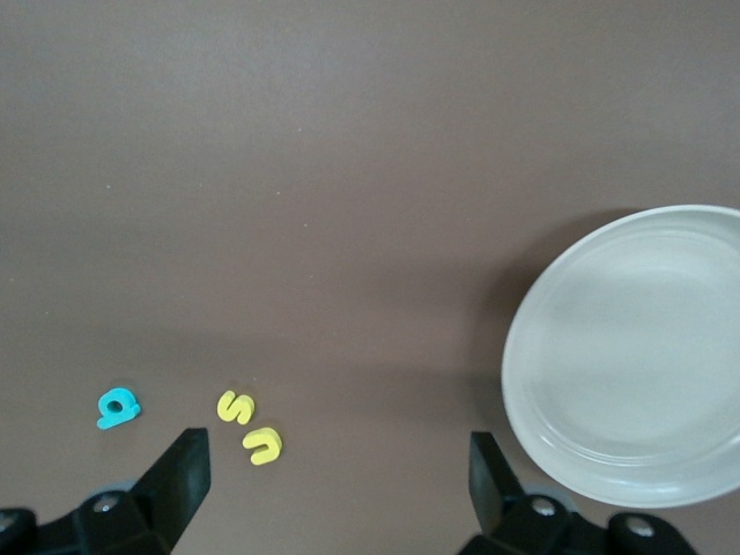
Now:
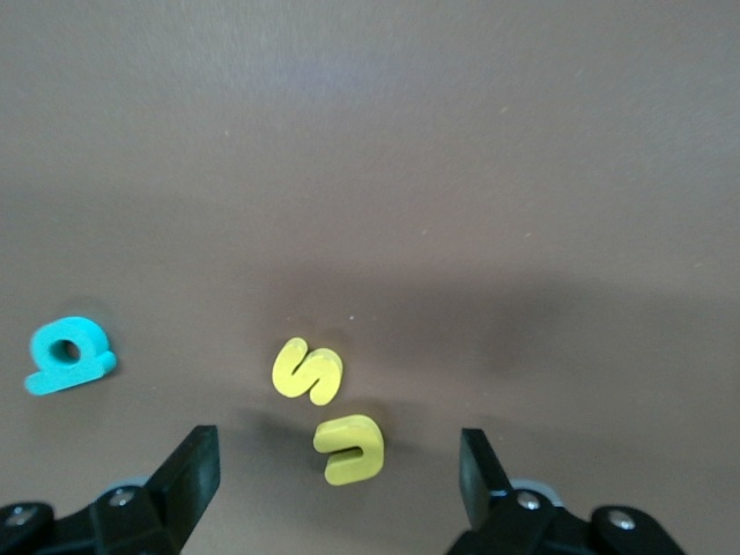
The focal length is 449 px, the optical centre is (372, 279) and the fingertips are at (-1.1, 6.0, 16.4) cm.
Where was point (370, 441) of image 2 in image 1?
[272, 441]
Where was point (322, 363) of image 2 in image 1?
[241, 402]
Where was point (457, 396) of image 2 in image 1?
[315, 413]
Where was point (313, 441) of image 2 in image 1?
[243, 443]
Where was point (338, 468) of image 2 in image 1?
[257, 456]
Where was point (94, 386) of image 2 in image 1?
[130, 423]
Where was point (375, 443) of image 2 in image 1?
[274, 441]
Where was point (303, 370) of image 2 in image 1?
[232, 407]
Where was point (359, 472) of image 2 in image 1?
[267, 457]
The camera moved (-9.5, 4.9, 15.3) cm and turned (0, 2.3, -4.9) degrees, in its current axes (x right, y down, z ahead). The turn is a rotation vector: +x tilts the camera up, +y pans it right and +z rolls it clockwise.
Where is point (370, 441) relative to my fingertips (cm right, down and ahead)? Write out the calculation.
Same point in image 1: (272, 441)
Lens distortion: small
With the camera's turn undone = (272, 441) rotated by (0, -2.3, 4.9) degrees = (239, 433)
Parallax in x = 239 - 370 = -131 px
Pixels from centre = 239 - 372 = -133 px
Depth = (focal length * move right - pixels from centre * move ahead) / parallax = (449 * (-9.5) - (-133) * 15.3) / (-131) = (-4265.5 - (-2034.9)) / (-131) = -2230.6 / (-131) = 17.0 cm
Right of the camera = (x - centre x) * depth / focal length = (370 - 372) * 17.0 / 449 = -0.1 cm
Down from the camera = (y - centre y) * depth / focal length = (441 - 279) * 17.0 / 449 = 6.1 cm
Offset = (right, down, depth) - fingertips = (-0.1, 6.1, 17.0) - (-1.1, 6.0, 16.4) = (1.0, 0.1, 0.6) cm
If I closed now, would that point be between the fingertips? maybe
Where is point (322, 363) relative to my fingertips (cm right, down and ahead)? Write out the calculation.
Same point in image 1: (241, 402)
Lens distortion: small
With the camera's turn undone = (241, 402) rotated by (0, -2.3, 4.9) degrees = (211, 391)
Parallax in x = 211 - 322 = -111 px
Pixels from centre = 211 - 372 = -161 px
Depth = (focal length * move right - pixels from centre * move ahead) / parallax = (449 * (-9.5) - (-161) * 15.3) / (-111) = (-4265.5 - (-2463.3)) / (-111) = -1802.2 / (-111) = 16.2 cm
Right of the camera = (x - centre x) * depth / focal length = (322 - 372) * 16.2 / 449 = -1.8 cm
Down from the camera = (y - centre y) * depth / focal length = (363 - 279) * 16.2 / 449 = 3.0 cm
Offset = (right, down, depth) - fingertips = (-1.8, 3.0, 16.2) - (-1.1, 6.0, 16.4) = (-0.7, -3.0, -0.2) cm
If I closed now, would that point be between the fingertips? no
